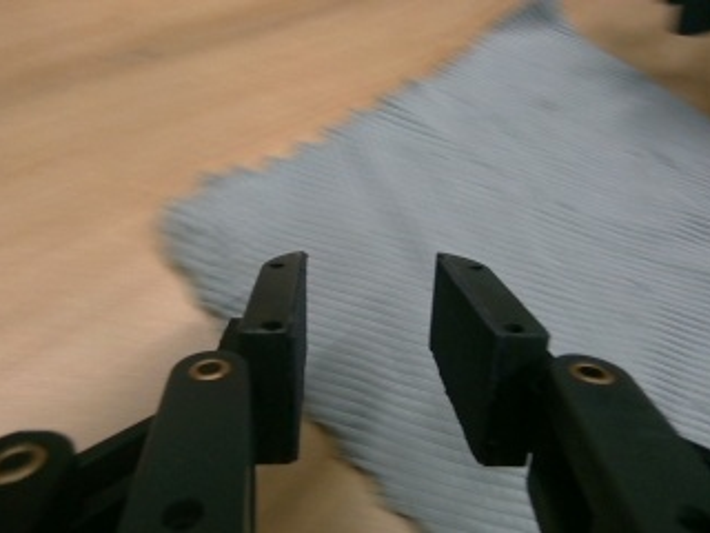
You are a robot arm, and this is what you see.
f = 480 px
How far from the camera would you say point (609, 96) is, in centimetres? Depth: 22.9 cm.
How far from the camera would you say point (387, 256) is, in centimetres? Depth: 14.8 cm.
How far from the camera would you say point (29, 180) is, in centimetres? Depth: 13.0 cm.
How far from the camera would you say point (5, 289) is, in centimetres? Depth: 11.3 cm.
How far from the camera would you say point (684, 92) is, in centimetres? Depth: 25.5 cm.
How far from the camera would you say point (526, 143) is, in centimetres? Depth: 19.5 cm.
